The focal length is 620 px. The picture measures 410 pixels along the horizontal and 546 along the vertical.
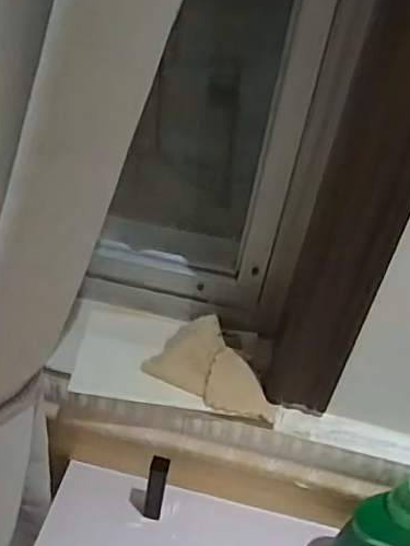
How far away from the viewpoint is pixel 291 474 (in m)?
0.623

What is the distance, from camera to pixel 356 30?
0.519 m

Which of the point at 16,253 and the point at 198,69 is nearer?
the point at 16,253

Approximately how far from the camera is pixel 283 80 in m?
0.562

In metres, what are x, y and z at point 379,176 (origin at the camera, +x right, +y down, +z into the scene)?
(0.124, -0.065, 0.477)

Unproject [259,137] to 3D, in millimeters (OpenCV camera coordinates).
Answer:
(47, -117, 596)

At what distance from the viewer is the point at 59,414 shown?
637mm

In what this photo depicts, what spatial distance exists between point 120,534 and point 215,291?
0.918ft

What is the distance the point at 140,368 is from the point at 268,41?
31.8 centimetres

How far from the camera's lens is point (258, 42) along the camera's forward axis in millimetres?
555

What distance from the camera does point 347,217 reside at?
1.643 ft

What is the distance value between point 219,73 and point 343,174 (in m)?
0.155

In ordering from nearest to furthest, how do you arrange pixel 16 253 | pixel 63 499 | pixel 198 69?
1. pixel 16 253
2. pixel 198 69
3. pixel 63 499

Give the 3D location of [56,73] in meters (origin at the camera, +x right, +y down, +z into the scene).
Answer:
(-0.060, -0.077, 0.260)

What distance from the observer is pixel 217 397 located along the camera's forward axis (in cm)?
60.5

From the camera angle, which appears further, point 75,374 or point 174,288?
point 174,288

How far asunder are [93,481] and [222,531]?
15.2 centimetres

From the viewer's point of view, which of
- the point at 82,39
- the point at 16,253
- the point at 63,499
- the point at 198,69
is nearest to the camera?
the point at 82,39

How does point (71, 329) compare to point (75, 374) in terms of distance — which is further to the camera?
point (71, 329)

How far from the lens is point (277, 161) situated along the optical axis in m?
0.601

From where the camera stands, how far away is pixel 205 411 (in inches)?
23.98

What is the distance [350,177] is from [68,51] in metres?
0.284

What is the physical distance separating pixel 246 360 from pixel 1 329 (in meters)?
0.325
